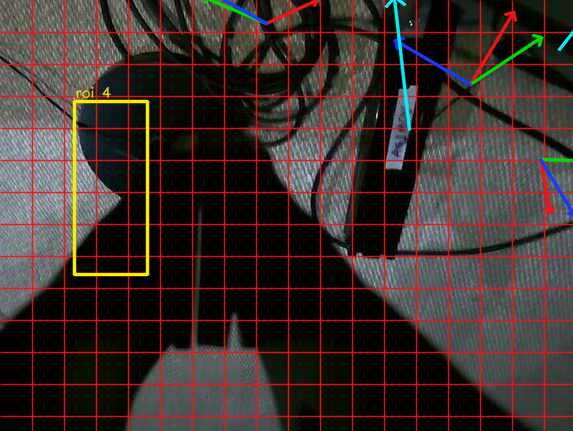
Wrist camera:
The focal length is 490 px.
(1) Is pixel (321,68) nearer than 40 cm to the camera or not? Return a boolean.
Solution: True
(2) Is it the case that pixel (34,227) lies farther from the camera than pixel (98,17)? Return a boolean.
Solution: True
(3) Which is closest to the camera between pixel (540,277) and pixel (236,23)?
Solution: Pixel (236,23)
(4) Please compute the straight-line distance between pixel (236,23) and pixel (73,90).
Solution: ~10.9 cm
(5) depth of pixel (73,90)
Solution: ~28.7 cm
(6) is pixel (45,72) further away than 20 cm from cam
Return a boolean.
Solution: True
